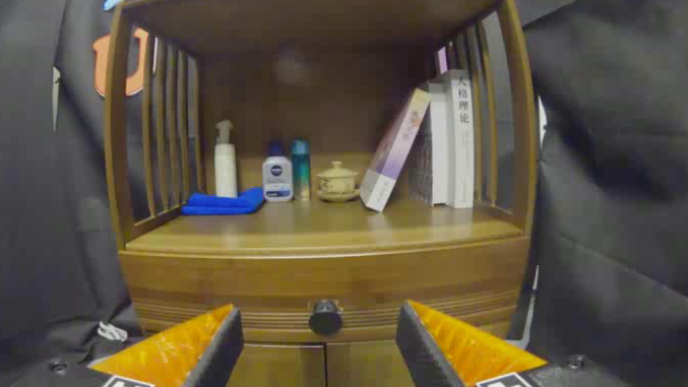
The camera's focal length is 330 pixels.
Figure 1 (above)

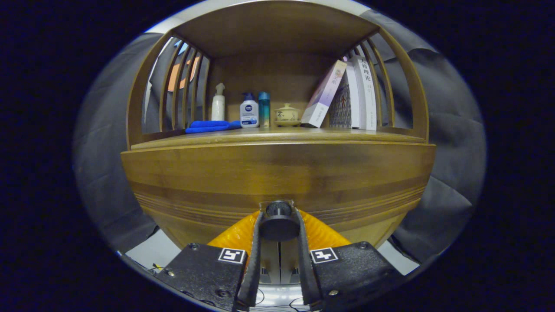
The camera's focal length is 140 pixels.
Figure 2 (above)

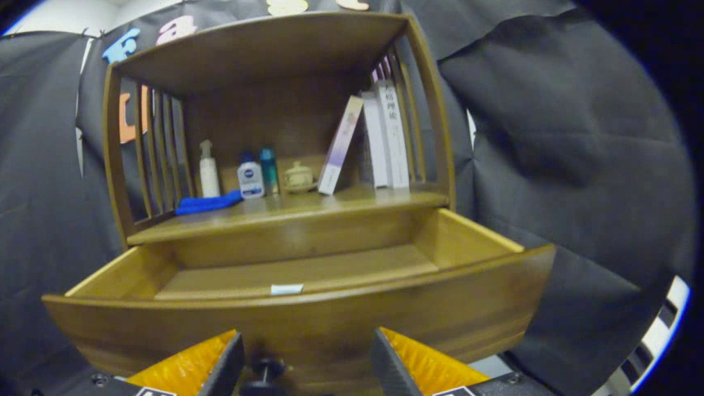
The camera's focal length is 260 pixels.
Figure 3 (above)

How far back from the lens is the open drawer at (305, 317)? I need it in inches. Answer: That's 6.0 inches.
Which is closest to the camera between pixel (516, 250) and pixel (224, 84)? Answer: Closer: pixel (516, 250)
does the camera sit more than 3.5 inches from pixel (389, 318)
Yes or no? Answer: Yes.
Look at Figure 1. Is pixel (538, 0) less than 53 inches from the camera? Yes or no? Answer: Yes.
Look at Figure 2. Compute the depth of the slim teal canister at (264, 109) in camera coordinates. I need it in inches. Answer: About 17.3 inches from the camera.
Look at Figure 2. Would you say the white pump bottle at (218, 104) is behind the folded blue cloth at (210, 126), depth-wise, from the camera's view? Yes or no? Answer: Yes.
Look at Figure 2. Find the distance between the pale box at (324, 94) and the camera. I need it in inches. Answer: Roughly 11.3 inches from the viewpoint.
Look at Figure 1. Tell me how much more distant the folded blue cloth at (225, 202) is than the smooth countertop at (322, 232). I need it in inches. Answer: The folded blue cloth at (225, 202) sits 4.5 inches further back.
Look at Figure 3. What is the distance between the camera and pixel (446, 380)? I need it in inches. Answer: Depth: 3.0 inches.
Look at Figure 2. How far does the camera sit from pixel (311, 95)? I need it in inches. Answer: The camera is 17.7 inches from pixel (311, 95).
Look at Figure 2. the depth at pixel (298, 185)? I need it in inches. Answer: Somewhere near 5.6 inches.
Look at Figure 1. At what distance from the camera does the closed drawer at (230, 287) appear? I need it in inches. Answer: Estimated at 14.3 inches.
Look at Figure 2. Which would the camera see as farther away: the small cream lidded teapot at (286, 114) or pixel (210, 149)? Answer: It would be the small cream lidded teapot at (286, 114).
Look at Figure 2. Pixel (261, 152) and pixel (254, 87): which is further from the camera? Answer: My answer is pixel (254, 87).
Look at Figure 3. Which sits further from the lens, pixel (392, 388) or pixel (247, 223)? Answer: Pixel (247, 223) lies farther out.
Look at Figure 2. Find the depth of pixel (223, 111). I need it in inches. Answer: Pixel (223, 111) sits about 16.6 inches away.
